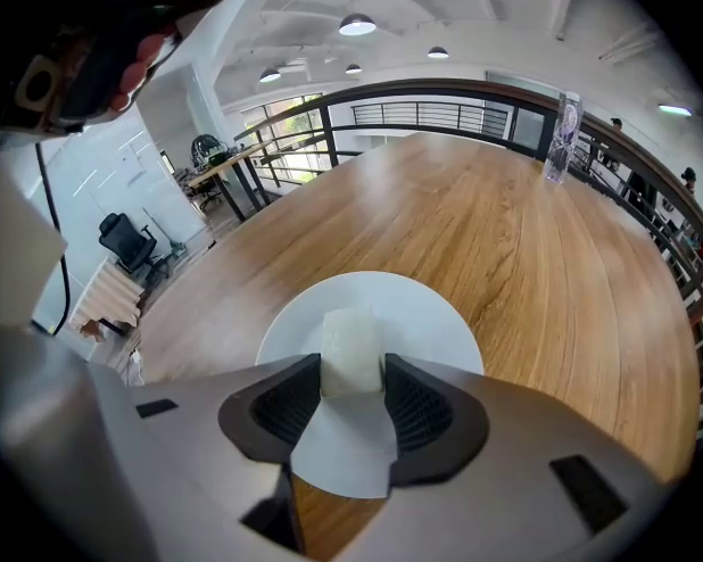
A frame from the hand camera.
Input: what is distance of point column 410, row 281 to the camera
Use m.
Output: 0.129
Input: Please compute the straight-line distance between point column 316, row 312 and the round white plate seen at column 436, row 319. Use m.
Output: 0.088
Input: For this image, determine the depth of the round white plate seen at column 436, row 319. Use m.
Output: 0.110
